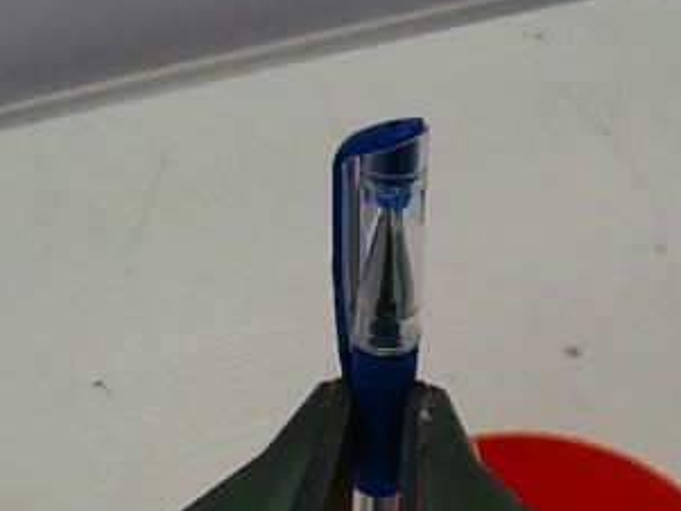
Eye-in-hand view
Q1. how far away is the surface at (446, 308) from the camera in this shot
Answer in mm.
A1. 404 mm

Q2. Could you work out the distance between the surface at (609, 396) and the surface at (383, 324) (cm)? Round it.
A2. 26 cm

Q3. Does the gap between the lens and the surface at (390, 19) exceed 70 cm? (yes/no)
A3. no

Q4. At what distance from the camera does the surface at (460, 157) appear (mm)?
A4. 456 mm

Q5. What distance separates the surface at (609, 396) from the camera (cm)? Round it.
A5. 37 cm

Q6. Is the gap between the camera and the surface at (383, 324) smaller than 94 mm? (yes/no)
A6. no

